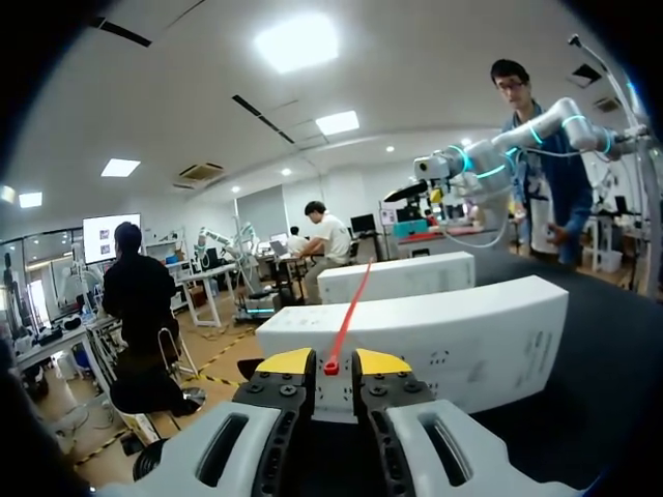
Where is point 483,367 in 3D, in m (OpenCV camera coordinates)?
(0.117, 0.088, 0.129)

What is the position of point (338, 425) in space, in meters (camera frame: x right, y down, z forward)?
(0.002, 0.167, 0.170)

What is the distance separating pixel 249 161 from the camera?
11.921 feet

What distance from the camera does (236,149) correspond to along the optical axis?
3.02 metres

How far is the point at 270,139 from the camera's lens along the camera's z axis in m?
3.03

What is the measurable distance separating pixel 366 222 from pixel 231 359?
12.986ft

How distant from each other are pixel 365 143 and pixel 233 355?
3.96 metres

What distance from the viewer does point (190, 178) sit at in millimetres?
3415

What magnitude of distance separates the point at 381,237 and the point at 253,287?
10.444ft

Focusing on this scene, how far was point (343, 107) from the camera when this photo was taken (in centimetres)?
249.8

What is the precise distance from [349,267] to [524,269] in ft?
1.74

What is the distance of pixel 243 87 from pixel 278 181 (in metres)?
3.52

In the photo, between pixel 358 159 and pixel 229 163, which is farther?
pixel 358 159

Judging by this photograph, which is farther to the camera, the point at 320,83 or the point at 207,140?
the point at 207,140

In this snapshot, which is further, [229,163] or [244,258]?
[229,163]

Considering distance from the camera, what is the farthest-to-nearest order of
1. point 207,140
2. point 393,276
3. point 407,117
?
1. point 407,117
2. point 207,140
3. point 393,276

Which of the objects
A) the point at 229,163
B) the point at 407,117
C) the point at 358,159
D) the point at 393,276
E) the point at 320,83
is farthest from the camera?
the point at 358,159

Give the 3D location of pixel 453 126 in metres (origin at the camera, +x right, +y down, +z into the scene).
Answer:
(2.219, -2.461, 3.209)

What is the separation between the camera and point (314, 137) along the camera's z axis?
333.1 centimetres

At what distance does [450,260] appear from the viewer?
0.33 metres

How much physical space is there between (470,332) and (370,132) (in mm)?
4043

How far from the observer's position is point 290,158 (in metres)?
3.84

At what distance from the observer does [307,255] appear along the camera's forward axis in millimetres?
2523
